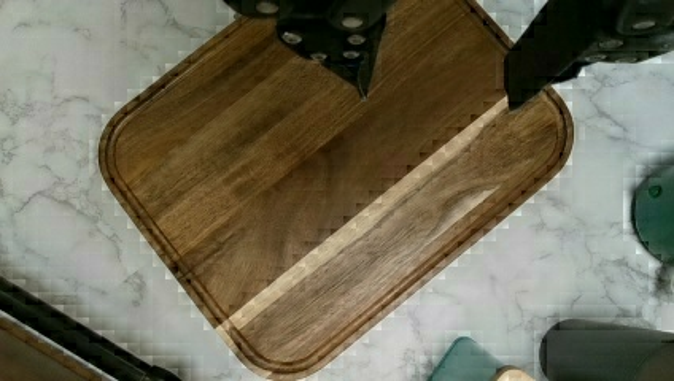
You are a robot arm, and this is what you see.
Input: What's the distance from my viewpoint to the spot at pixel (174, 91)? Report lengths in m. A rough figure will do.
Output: 0.48 m.
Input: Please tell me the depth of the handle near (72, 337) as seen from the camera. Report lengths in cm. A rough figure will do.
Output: 39 cm.
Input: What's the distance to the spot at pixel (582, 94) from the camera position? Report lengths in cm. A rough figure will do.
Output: 49 cm.
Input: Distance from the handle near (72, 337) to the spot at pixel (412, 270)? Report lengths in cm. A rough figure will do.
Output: 29 cm.
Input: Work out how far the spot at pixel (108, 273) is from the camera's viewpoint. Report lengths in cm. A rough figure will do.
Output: 47 cm.
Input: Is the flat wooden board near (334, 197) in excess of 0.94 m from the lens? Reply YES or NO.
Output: NO.
